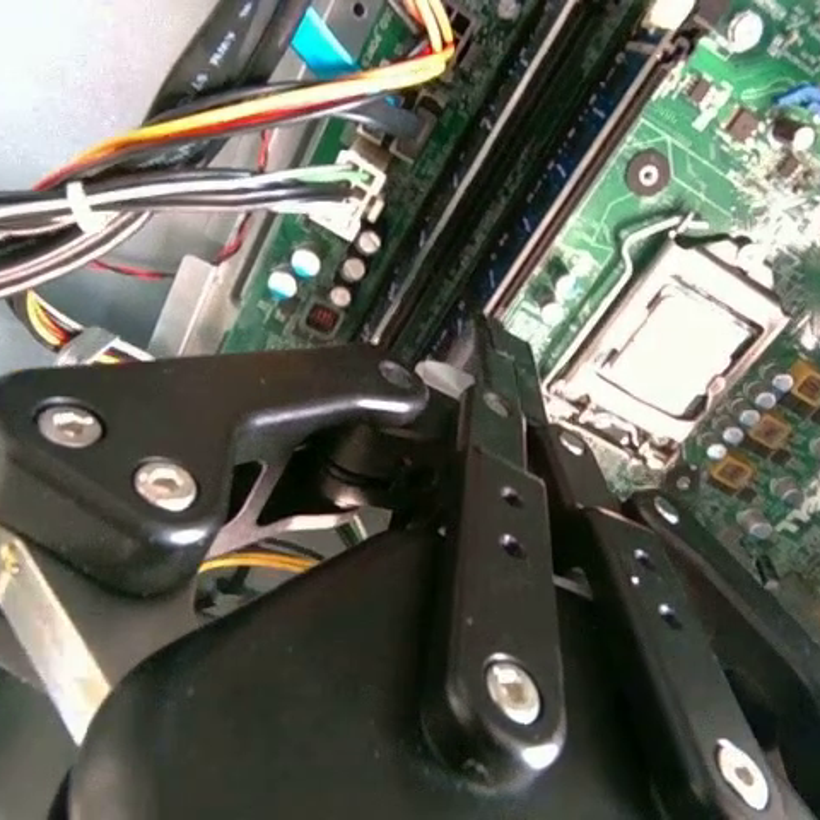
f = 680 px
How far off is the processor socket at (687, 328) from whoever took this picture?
Somewhere near 197 mm.
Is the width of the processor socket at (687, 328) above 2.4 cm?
Yep
